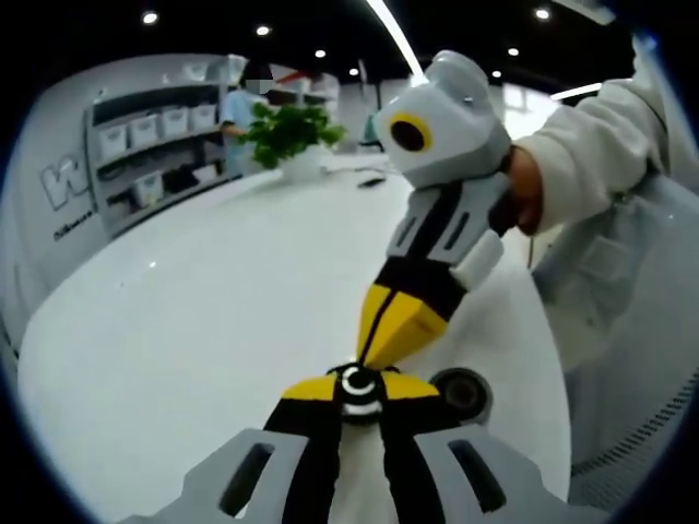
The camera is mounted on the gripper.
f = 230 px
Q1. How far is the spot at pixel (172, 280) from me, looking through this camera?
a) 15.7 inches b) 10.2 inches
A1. b) 10.2 inches

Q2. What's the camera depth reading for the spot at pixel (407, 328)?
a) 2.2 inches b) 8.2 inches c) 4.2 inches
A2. c) 4.2 inches

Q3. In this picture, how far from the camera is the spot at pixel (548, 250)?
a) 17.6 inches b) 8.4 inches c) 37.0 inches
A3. b) 8.4 inches

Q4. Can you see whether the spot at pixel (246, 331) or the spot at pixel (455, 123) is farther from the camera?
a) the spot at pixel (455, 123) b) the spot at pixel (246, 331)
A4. b) the spot at pixel (246, 331)

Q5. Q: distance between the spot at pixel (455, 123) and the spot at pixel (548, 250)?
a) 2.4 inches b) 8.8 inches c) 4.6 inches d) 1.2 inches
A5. b) 8.8 inches

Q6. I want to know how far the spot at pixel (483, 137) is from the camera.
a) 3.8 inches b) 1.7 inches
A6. a) 3.8 inches

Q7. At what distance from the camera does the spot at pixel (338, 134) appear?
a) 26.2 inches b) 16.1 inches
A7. a) 26.2 inches

